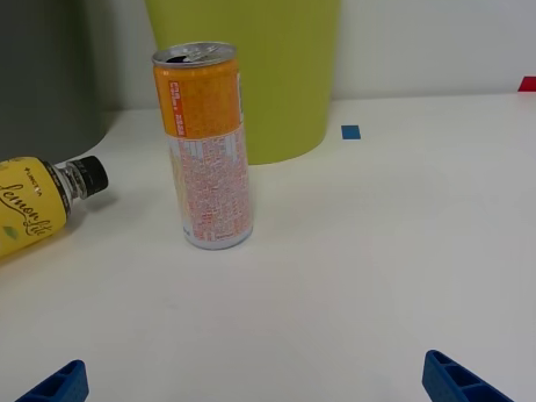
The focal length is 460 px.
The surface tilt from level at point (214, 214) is 89°.
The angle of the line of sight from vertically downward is 59°.
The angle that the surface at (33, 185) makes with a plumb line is 32°.
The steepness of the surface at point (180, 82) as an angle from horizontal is 88°.
